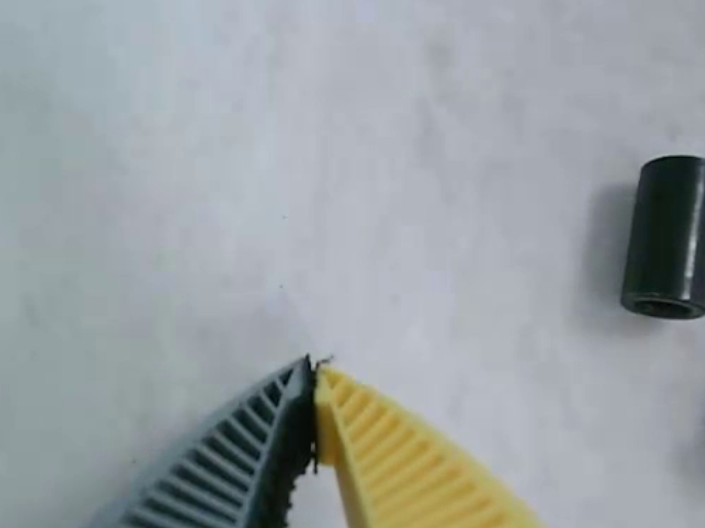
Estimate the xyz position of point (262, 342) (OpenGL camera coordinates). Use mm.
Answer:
(-24, -21, -169)

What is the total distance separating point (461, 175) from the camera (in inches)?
6.86

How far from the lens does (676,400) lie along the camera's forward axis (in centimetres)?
15.3

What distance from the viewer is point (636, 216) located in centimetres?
16.1

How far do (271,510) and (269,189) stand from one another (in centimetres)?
10.4

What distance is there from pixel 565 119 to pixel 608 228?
33 mm

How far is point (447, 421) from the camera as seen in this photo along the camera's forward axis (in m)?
0.16

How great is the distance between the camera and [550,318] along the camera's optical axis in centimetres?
16.1

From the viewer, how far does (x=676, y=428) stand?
15.2 centimetres

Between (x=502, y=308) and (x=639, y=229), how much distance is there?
0.04 metres

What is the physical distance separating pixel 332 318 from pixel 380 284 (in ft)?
0.05

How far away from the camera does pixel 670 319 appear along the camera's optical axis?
0.516ft

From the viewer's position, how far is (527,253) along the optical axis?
6.53 inches

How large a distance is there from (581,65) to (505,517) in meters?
0.13

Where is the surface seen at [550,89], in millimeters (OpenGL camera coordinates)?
(55, 48, -178)

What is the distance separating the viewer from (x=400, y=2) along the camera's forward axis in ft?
0.63

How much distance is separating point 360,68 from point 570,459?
12.1 cm

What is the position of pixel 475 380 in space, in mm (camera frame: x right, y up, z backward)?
(31, -29, -159)
